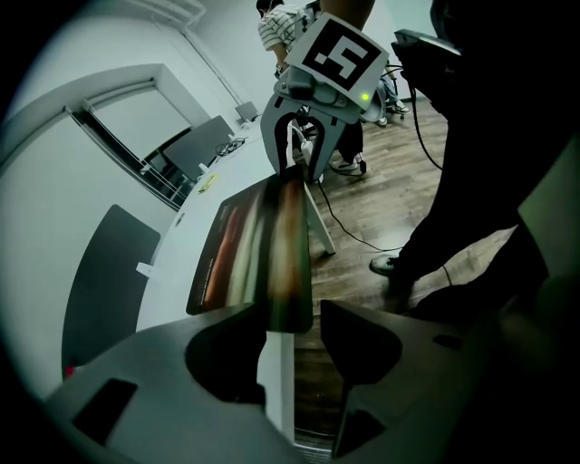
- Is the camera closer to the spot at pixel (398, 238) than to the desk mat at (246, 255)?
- no
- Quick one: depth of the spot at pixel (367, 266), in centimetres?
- 79.8 centimetres
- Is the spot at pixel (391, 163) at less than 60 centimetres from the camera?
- no
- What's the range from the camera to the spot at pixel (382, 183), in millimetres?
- 1004 millimetres
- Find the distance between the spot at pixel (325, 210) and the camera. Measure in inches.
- 44.4 inches
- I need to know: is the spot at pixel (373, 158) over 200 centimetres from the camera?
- no
